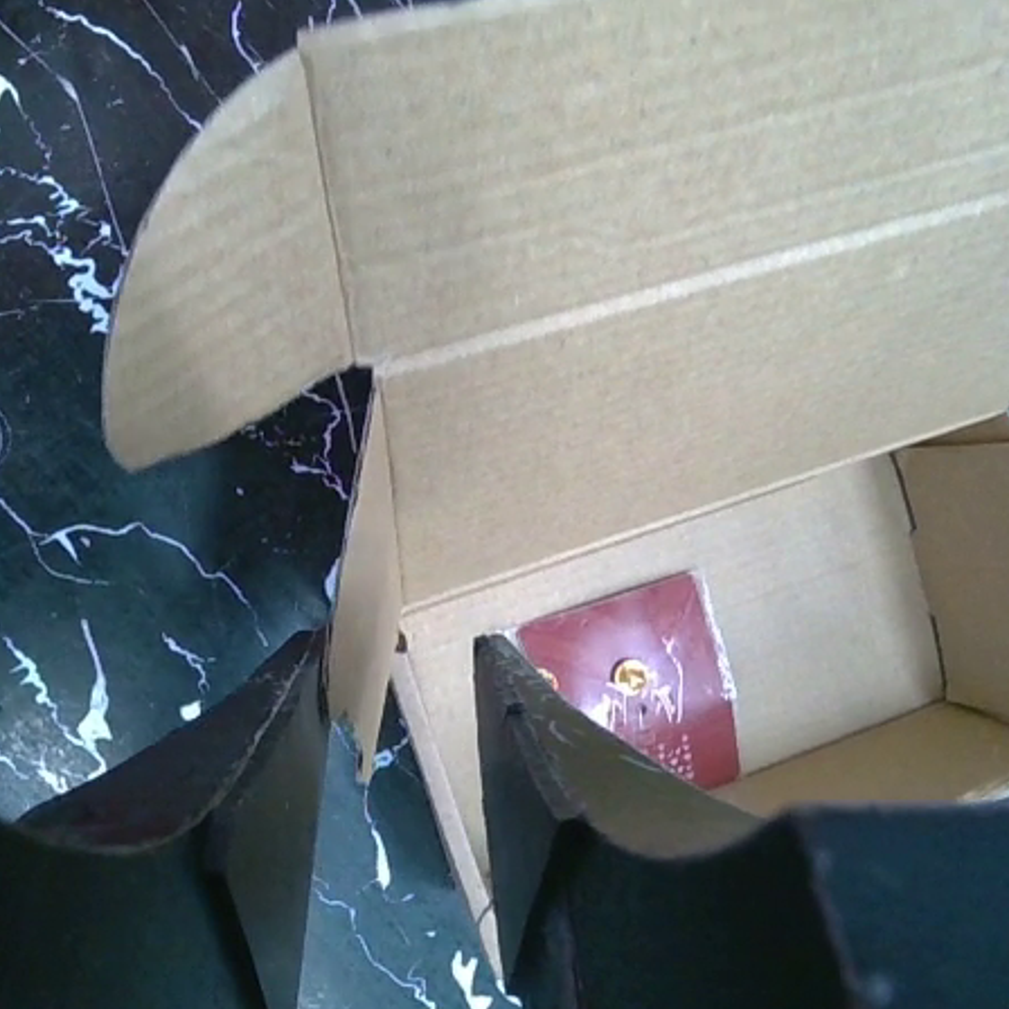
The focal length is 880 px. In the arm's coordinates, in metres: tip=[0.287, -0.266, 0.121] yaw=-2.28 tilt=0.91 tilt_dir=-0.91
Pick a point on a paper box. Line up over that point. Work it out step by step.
Paper box: pixel (701, 275)
Where the gripper would land: (308, 609)
Error right in the picture ≈ 0.045 m
Error up in the picture ≈ 0.063 m
Picture right, in the arm's axes = (cos(yaw), sin(yaw)) = (cos(-2.28), sin(-2.28)) = (-0.651, -0.759)
Picture up, in the arm's axes = (-sin(yaw), cos(yaw)) = (0.759, -0.651)
Move = error right × picture right + error up × picture up = 0.045 × (-0.651, -0.759) + 0.063 × (0.759, -0.651) = (0.019, -0.075) m
New position = tip + move = (0.287, -0.266) + (0.019, -0.075) = (0.306, -0.341) m
Distance to move = √(0.019² + (-0.075)²) = 0.077 m
Lined up before the move (within 0.02 m)? 0.077 ≥ 0.02, so no
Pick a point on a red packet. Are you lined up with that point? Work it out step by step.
Red packet: pixel (636, 658)
Where the gripper would land: (308, 609)
Error right in the picture ≈ 0.098 m
Error up in the picture ≈ -0.015 m
Picture right, in the arm's axes = (cos(yaw), sin(yaw)) = (cos(-2.28), sin(-2.28)) = (-0.651, -0.759)
Picture up, in the arm's axes = (-sin(yaw), cos(yaw)) = (0.759, -0.651)
Move = error right × picture right + error up × picture up = 0.098 × (-0.651, -0.759) + (-0.015) × (0.759, -0.651) = (-0.075, -0.065) m
New position = tip + move = (0.287, -0.266) + (-0.075, -0.065) = (0.212, -0.331) m
Distance to move = √((-0.075)² + (-0.065)²) = 0.099 m
Lined up (within 0.02 m)? 0.099 ≥ 0.02, so no
